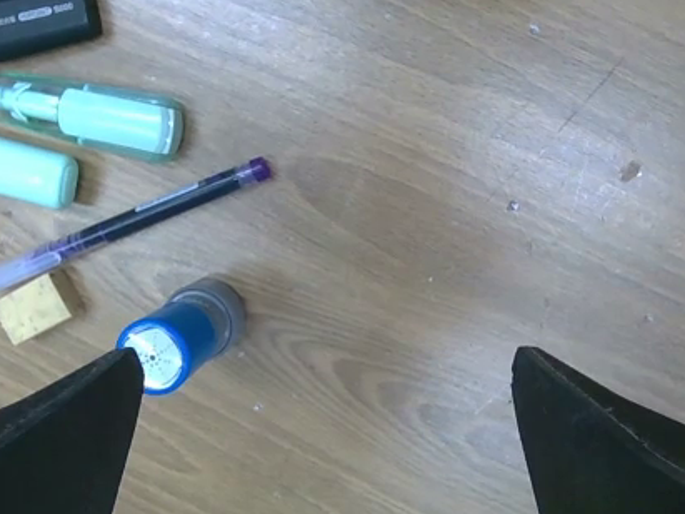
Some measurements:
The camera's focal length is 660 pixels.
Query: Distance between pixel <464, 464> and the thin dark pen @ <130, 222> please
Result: about 0.177 m
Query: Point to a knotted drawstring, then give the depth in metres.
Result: no knotted drawstring in view
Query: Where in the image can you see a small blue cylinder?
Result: <175, 336>
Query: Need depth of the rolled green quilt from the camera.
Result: no rolled green quilt visible
